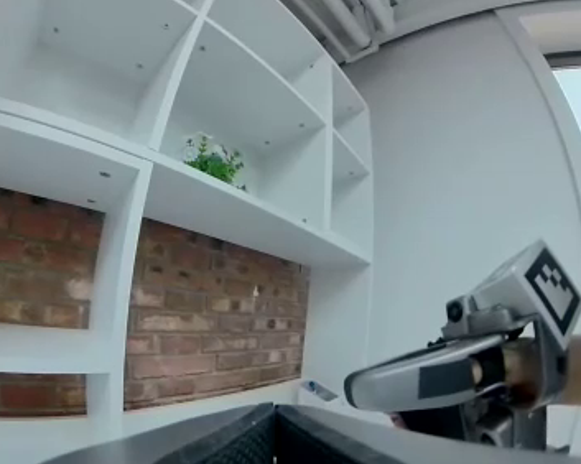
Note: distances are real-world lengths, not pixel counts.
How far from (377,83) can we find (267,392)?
1715 millimetres

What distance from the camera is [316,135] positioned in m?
0.687

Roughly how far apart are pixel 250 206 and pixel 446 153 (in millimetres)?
1058

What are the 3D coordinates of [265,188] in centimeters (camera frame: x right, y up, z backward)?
(-7.3, 13.3, -75.6)

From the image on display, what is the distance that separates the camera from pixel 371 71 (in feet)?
4.894

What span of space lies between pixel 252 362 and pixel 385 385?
2.401 feet

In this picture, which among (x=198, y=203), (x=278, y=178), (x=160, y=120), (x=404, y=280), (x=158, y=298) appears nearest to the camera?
(x=160, y=120)

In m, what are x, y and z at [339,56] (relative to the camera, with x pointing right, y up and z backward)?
(0.346, 1.217, -1.594)

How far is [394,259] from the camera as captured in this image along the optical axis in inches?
42.46

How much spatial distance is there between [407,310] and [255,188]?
2.568ft

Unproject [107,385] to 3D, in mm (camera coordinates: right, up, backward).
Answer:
(-212, -170, -207)

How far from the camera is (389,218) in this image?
1.153 m

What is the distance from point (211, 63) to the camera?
490mm

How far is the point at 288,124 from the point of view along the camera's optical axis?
684mm

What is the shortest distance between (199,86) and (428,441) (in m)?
0.693

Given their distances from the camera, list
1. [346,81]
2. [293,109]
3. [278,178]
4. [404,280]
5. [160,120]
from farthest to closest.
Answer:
[404,280] → [346,81] → [278,178] → [293,109] → [160,120]

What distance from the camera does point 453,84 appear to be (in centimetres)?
112.1

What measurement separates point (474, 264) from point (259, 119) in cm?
92.4

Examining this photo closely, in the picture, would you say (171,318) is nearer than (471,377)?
No

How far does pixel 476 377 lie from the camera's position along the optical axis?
11.5 cm

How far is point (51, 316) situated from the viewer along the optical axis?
354mm

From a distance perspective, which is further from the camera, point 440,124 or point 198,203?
point 440,124

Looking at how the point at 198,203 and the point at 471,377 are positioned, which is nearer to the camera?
the point at 471,377
